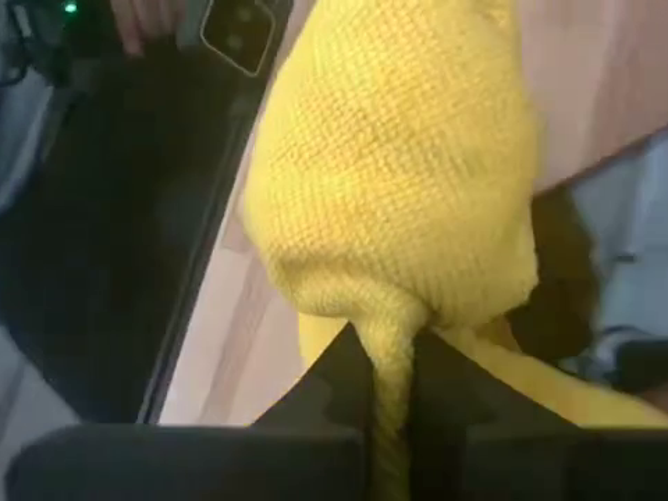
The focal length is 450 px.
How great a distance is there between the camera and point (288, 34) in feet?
0.969

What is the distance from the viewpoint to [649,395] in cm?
13.7

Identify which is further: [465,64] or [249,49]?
[249,49]

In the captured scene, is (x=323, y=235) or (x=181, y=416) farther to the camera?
(x=181, y=416)

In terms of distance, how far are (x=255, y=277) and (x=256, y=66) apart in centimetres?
13.6

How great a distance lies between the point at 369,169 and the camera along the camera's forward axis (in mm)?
84

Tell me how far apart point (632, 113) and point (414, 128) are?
13.0cm

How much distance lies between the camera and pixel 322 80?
84 mm

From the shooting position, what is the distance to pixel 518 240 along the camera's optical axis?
96 mm

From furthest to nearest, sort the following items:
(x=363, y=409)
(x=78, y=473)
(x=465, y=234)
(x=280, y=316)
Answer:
(x=280, y=316)
(x=465, y=234)
(x=363, y=409)
(x=78, y=473)

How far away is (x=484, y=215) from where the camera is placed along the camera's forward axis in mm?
88

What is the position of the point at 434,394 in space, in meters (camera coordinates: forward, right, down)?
(0.068, 0.015, 0.022)

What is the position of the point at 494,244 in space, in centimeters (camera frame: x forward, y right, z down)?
(9.0, 3.2, -0.1)

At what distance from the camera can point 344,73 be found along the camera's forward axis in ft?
0.272

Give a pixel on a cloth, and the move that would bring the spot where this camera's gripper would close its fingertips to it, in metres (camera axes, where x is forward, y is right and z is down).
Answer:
(402,167), offset (-0.025, 0.002, -0.034)

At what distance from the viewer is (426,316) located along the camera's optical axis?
8.9 cm

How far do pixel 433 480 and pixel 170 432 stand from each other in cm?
5.1
